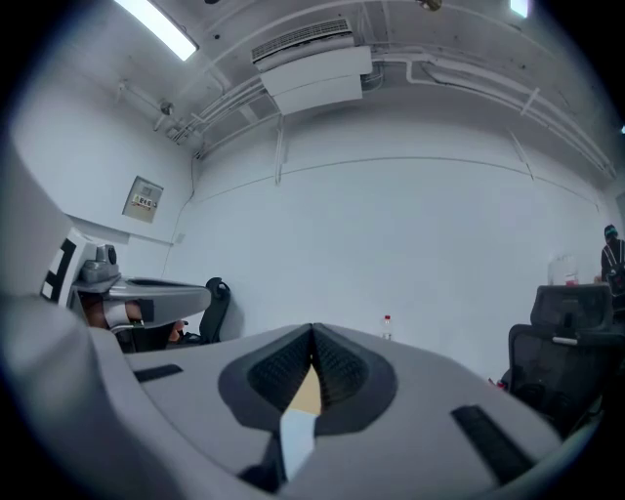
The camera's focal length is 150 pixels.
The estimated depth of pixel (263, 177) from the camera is 1407 mm.
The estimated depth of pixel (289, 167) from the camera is 1328 mm.
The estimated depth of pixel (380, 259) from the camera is 889 mm.
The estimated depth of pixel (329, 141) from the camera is 1249 mm.
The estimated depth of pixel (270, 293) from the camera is 1091 mm.
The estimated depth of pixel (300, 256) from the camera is 1076 mm.
